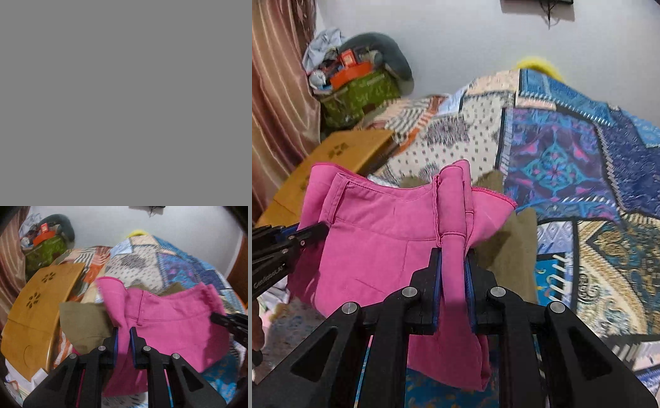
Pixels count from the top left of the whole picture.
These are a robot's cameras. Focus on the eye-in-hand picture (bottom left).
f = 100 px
<question>what depth is the pink pants located at (167,324) at
Tell me briefly.</question>
<answer>Its depth is about 5.8 inches.</answer>
<question>How far is pixel (73,247) from me, looking through this camera? Tell me briefly.</question>
<answer>Somewhere near 39.9 inches.</answer>
<question>I'd like to know which is nearer the camera: pixel (109,241) or pixel (155,356). Tell me briefly.</question>
<answer>It's pixel (155,356).</answer>
<question>I'm trying to figure out if pixel (177,232) or pixel (110,352) is closer to the camera. Which? Tell me briefly.</question>
<answer>Should be pixel (110,352).</answer>
<question>How far does pixel (127,308) lie from the point of view of this shot? Tell me briefly.</question>
<answer>Approximately 5.6 inches.</answer>
